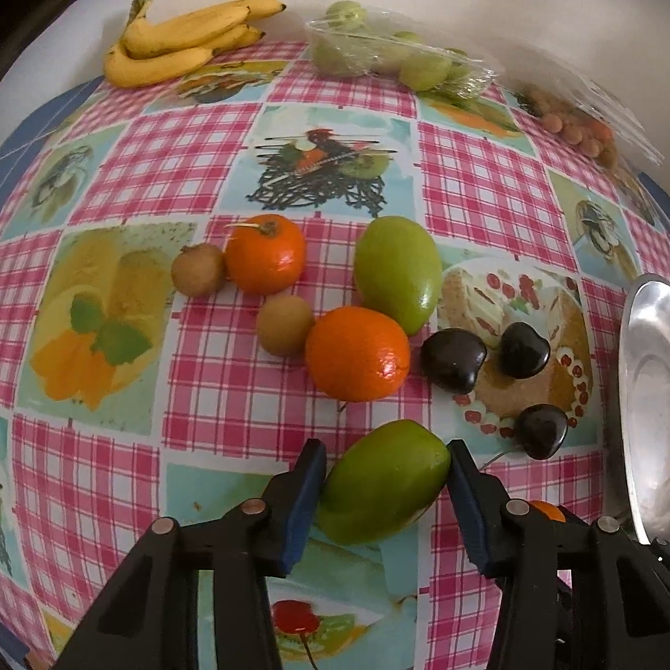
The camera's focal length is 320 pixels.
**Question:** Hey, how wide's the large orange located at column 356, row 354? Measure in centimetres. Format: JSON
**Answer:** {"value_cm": 3.8}

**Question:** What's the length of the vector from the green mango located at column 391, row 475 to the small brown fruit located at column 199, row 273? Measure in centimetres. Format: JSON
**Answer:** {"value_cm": 11.1}

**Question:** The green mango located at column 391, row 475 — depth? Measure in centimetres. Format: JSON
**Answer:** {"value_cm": 9.9}

